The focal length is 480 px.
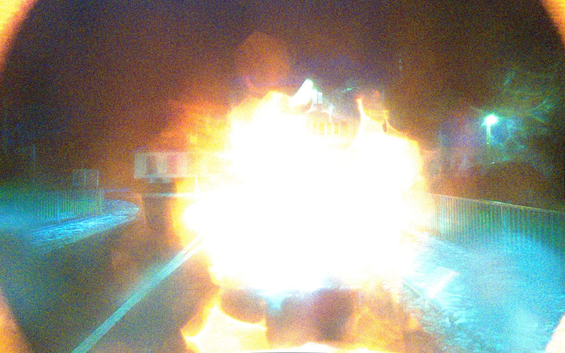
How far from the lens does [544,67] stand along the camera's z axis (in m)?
12.8

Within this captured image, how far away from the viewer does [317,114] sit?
49.2 m

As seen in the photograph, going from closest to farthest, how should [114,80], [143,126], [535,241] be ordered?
1. [535,241]
2. [143,126]
3. [114,80]

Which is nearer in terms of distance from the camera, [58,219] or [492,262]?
[492,262]

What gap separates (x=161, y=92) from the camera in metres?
67.2

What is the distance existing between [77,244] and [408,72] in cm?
942

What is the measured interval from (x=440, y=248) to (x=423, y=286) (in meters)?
3.14

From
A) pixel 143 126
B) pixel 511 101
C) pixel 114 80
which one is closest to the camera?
pixel 511 101

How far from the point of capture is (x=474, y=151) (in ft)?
176

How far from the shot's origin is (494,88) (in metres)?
15.0

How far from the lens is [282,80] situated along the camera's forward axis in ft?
168

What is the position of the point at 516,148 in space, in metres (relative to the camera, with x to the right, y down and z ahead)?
(5.90, -0.61, 12.22)

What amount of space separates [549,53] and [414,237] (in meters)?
7.29

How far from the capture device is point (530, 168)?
12.4m

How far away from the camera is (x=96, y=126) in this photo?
65178 millimetres

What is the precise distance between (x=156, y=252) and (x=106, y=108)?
62.2 metres

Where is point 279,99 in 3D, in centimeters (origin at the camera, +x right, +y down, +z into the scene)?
(-78, -745, 5005)

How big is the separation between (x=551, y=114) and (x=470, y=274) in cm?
849

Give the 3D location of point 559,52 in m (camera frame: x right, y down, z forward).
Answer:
(7.51, -3.19, 13.12)

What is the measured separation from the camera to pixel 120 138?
2577 inches

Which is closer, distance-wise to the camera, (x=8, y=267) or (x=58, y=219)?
(x=8, y=267)

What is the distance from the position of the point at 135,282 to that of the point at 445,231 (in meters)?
6.64

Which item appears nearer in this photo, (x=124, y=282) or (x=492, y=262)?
(x=124, y=282)
